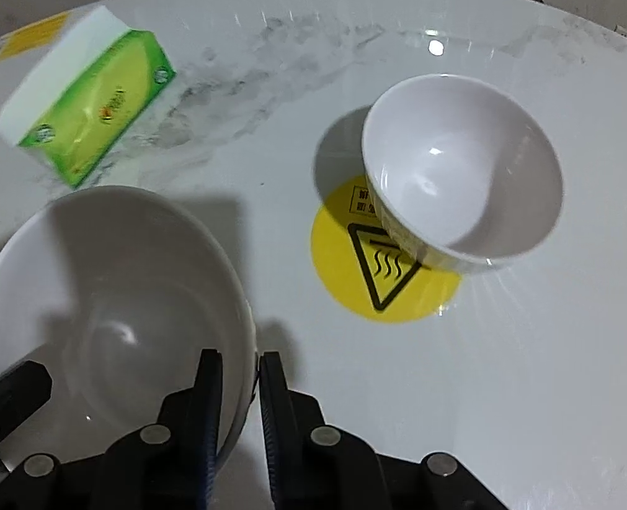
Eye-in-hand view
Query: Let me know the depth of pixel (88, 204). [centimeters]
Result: 12.5
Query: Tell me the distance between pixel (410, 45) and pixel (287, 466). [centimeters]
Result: 32.8
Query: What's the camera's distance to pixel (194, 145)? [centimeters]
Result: 26.4
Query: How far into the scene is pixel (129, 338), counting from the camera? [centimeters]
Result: 15.6
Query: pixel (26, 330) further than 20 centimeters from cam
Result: No.
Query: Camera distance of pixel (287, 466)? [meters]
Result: 0.071
